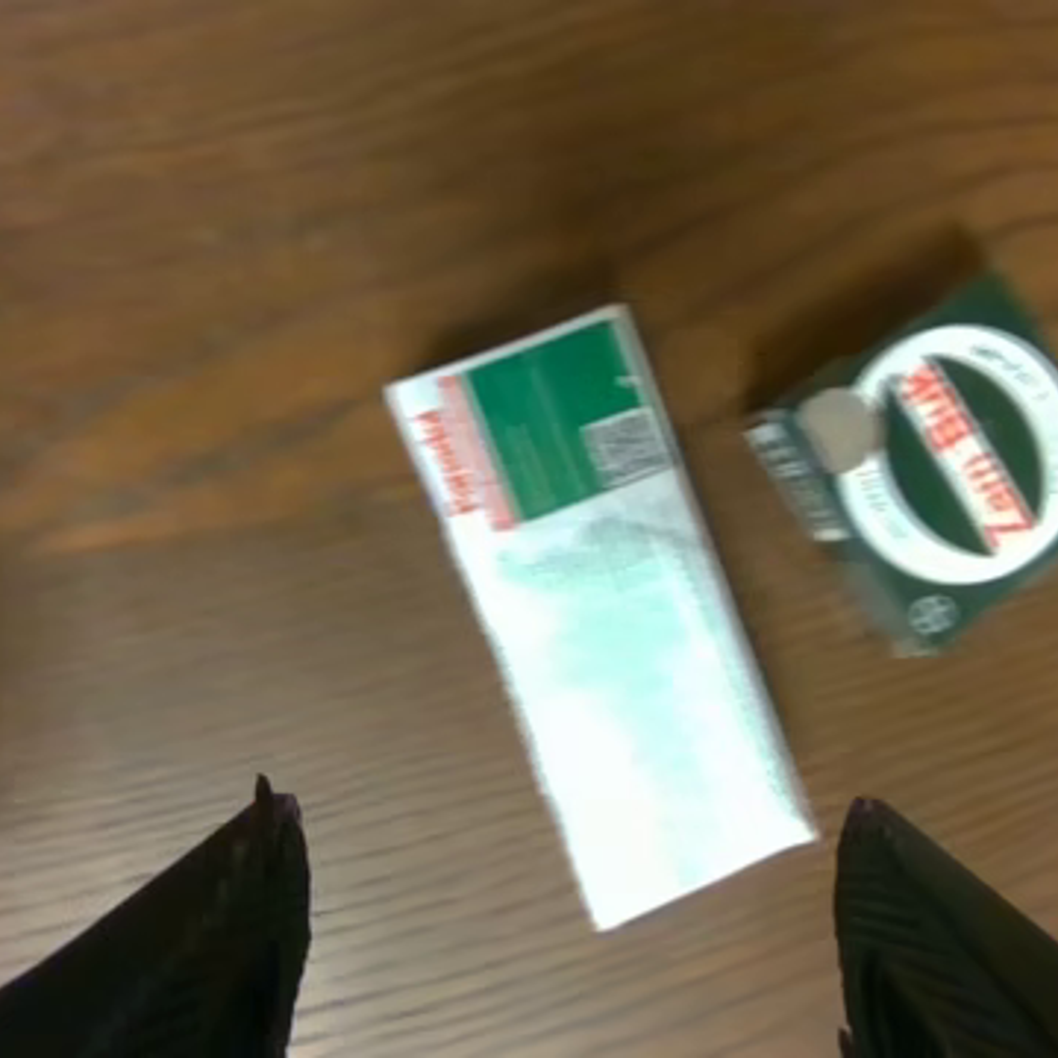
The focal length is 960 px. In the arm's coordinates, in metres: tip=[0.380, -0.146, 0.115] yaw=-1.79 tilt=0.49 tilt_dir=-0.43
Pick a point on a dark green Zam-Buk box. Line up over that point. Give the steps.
Dark green Zam-Buk box: at (936, 454)
Going straight down, the gripper lands at: (515, 724)
Offset right in the image ≈ 0.089 m
Offset up in the image ≈ 0.056 m
Image right, in the arm's axes = (cos(yaw), sin(yaw)) = (cos(-1.79), sin(-1.79)) = (-0.217, -0.976)
Image up, in the arm's axes = (-sin(yaw), cos(yaw)) = (0.976, -0.217)
Move = offset right · image right + offset up · image up = 0.089 · (-0.217, -0.976) + 0.056 · (0.976, -0.217) = (0.035, -0.099) m
New position = tip + move = (0.380, -0.146) + (0.035, -0.099) = (0.415, -0.245) m
Distance to move = √(0.035² + (-0.099)²) = 0.105 m
Already lined up (within 0.02 m)? 0.105 ≥ 0.02, so no
